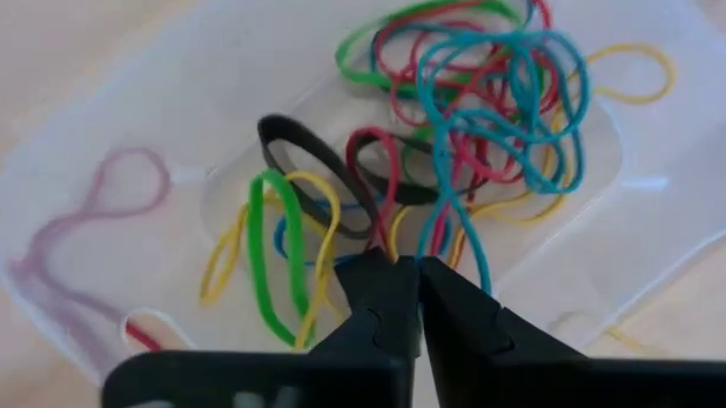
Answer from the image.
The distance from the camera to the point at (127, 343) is 17 centimeters.
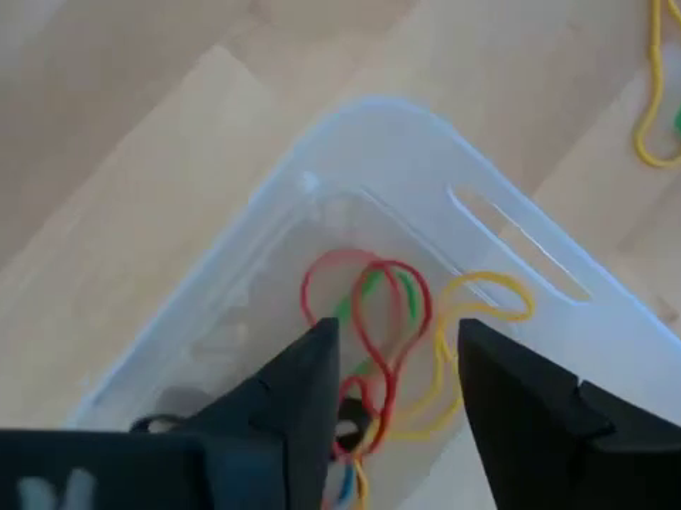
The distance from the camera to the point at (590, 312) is 21 centimeters.
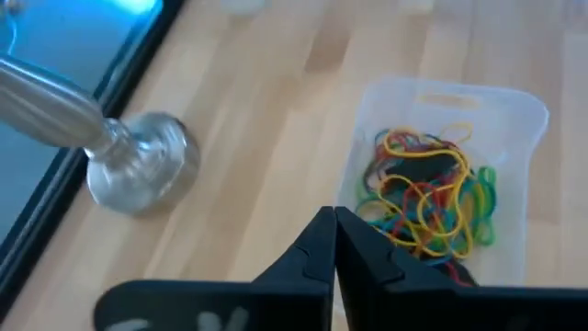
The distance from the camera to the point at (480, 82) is 33 centimeters.
